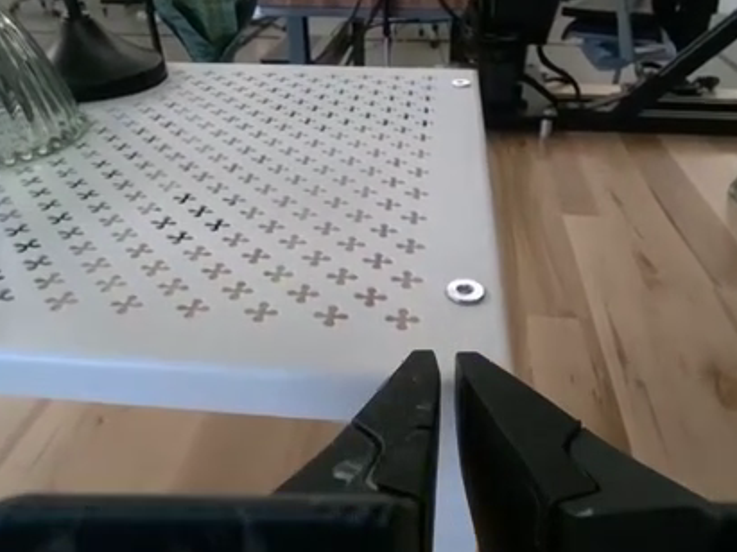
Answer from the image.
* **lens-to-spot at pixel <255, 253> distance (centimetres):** 15.7
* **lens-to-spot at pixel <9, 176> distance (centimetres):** 20.2
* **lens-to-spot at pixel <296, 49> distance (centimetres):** 178.0
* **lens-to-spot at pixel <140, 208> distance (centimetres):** 18.1
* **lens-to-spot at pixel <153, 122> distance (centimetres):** 24.2
